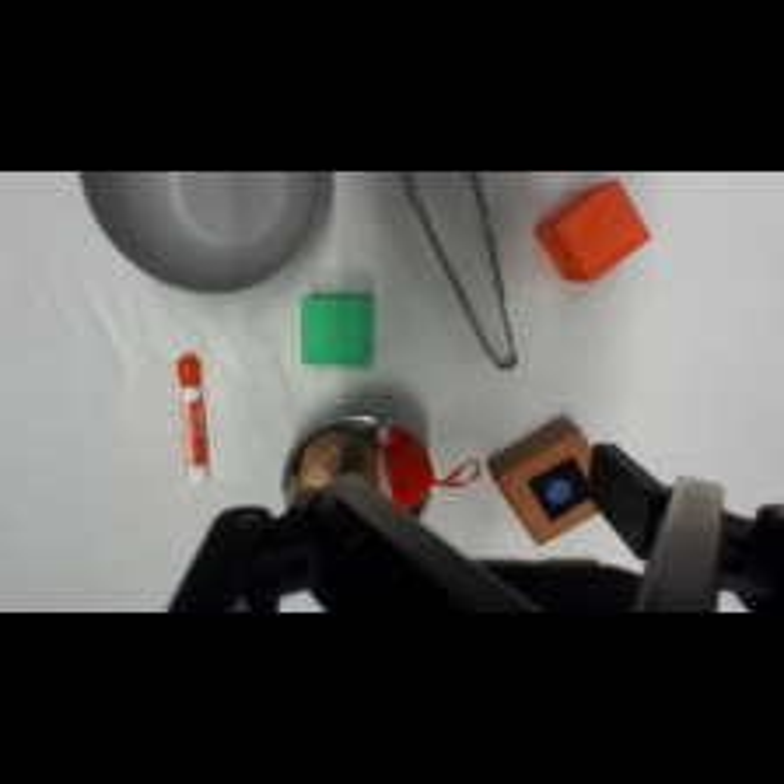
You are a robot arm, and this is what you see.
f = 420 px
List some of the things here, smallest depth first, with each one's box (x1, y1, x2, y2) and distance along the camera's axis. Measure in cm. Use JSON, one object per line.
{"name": "orange block", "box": [536, 182, 651, 284], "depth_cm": 32.8}
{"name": "green block", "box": [301, 298, 374, 368], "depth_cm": 34.7}
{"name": "gray bowl", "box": [80, 172, 329, 294], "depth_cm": 37.1}
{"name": "gray bowl", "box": [280, 416, 430, 518], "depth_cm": 37.5}
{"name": "brown wooden block", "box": [486, 420, 598, 546], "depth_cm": 39.6}
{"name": "red marker", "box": [178, 357, 210, 483], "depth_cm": 41.4}

